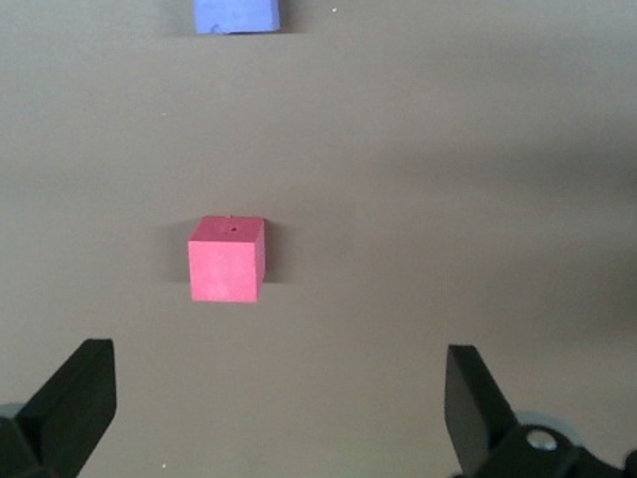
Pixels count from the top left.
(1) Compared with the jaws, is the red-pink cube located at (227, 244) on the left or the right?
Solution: Left, as far as I can tell.
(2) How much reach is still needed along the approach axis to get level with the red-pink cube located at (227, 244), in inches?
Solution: 13.0 inches along the approach axis.
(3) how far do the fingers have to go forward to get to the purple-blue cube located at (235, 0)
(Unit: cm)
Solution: That'd be 29.1 centimetres.
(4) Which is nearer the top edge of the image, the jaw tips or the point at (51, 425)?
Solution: The jaw tips are closer to the top edge than the point at (51, 425).
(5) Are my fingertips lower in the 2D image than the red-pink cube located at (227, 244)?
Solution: Yes.
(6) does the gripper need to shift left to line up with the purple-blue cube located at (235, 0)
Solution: Yes
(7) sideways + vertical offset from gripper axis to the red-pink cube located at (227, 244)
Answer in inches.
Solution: You'd move 2.7 inches left and 1.5 inches down.
